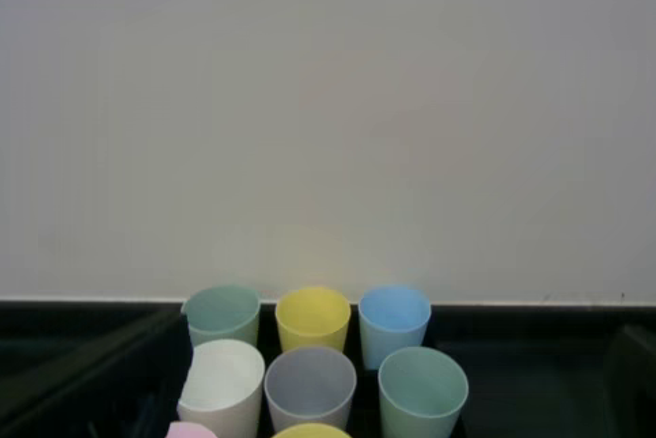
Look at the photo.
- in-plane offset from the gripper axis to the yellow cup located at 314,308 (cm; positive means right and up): (-8.4, -22.6)
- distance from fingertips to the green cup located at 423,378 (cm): 33.0
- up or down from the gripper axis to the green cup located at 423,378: down
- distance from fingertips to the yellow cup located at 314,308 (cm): 37.8
